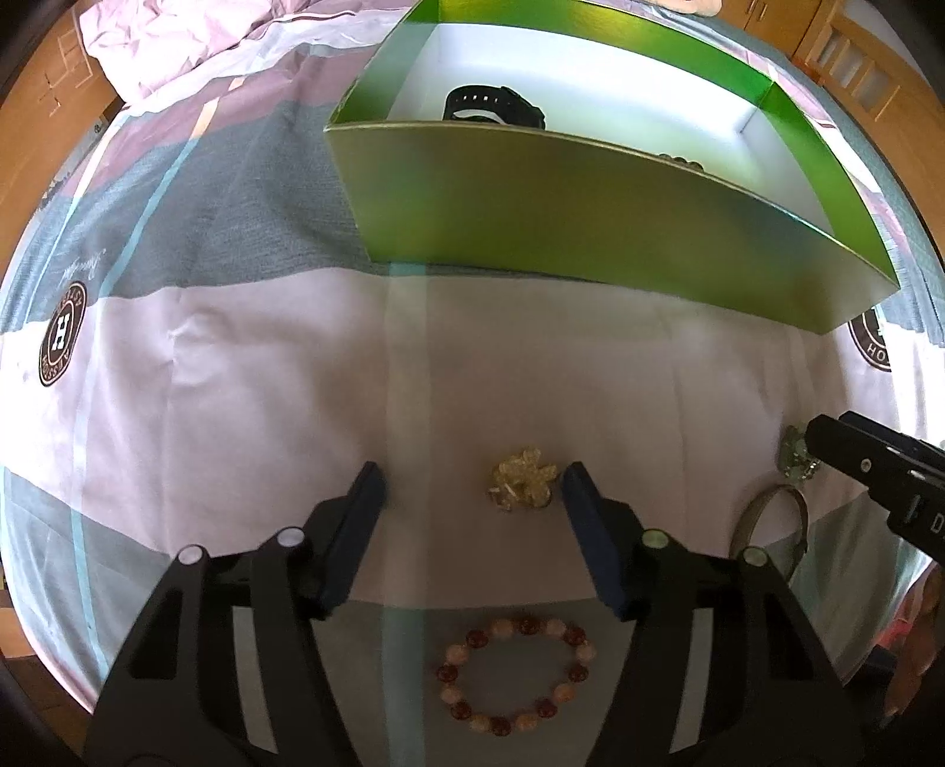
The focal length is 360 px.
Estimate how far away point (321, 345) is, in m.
0.131
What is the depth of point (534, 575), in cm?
11.2
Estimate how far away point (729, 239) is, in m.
0.100
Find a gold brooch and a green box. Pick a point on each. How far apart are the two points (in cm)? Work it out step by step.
Gold brooch: at (520, 483), depth ≈ 11.1 cm
Green box: at (487, 195), depth ≈ 10.3 cm
Difference across the image ≈ 9.1 cm
Depth difference = 11.1 − 10.3 = 0.8 cm
Total distance = √(difference across the image² + depth difference²) = √(9.1² + 0.8²) = 9.1 cm
